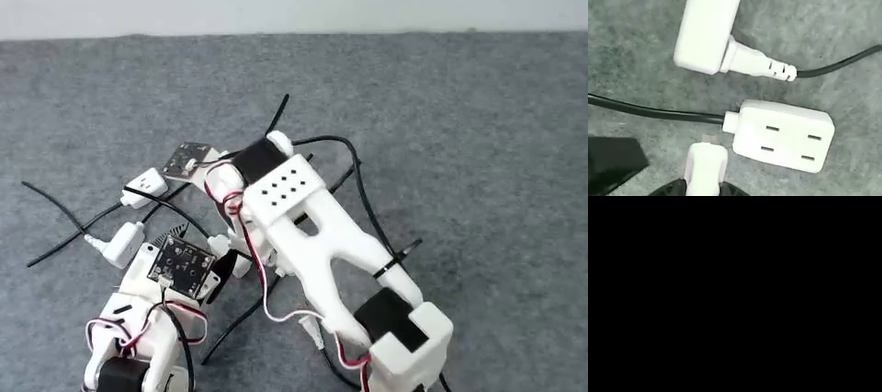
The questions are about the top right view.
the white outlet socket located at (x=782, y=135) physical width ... 3.3 cm
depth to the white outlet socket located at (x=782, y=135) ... 18.0 cm
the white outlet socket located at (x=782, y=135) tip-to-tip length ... 5.8 cm
